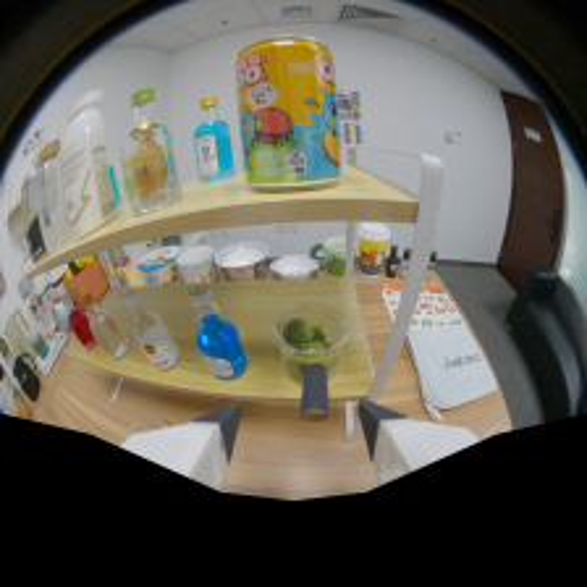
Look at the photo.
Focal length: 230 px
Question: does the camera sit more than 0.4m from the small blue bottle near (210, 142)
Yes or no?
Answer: No

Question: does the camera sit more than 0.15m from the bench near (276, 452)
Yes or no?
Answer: Yes

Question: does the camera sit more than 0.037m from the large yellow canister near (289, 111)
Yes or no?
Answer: Yes

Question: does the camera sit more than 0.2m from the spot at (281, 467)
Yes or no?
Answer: Yes

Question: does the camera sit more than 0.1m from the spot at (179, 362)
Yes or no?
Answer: Yes

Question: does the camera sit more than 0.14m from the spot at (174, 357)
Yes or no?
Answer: Yes

